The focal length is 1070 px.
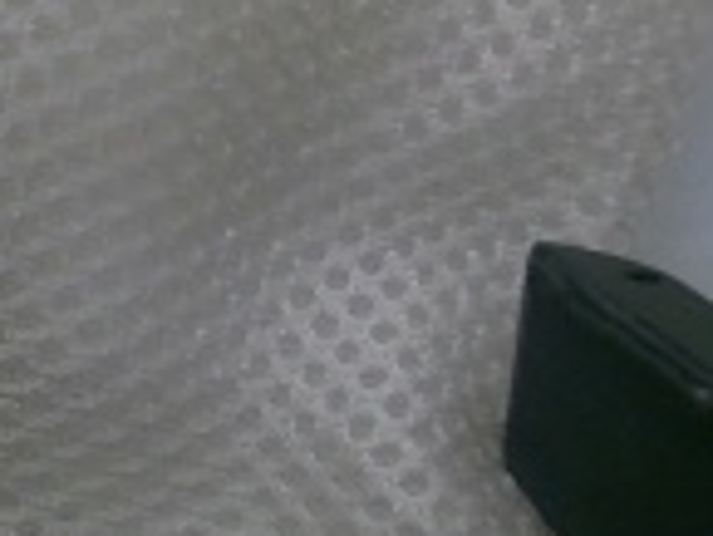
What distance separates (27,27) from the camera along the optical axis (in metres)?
0.088

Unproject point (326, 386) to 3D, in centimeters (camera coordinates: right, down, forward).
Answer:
(-0.3, 1.0, 9.8)

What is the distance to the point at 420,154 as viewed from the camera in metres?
0.101

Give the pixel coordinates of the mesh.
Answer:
(204, 272)

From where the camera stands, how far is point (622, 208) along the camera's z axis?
107 mm

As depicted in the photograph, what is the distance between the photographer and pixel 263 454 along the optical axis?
0.095 metres

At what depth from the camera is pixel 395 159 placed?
10.1 cm

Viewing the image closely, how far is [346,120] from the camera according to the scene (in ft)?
0.324

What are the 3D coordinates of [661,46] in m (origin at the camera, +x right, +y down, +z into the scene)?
(0.026, -0.020, 0.106)

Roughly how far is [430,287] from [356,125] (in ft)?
0.053

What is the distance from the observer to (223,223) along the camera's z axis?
97 millimetres

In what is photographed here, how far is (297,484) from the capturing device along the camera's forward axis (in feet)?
0.311
